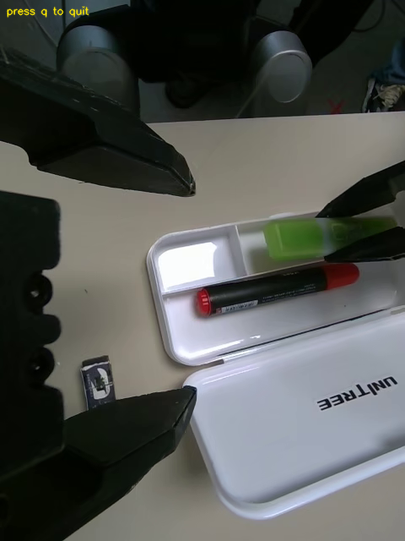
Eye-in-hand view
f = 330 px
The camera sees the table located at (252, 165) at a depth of 25.5 cm.
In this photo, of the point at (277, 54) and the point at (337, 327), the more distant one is the point at (277, 54).
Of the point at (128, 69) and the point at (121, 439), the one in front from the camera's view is the point at (121, 439).
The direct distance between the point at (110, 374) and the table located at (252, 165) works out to 17.9 cm.
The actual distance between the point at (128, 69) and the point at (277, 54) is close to 18.0 cm.
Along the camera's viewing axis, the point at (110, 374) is 19.7 cm out.
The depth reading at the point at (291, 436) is 16.4 cm.
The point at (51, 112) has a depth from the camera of 7.1 cm.
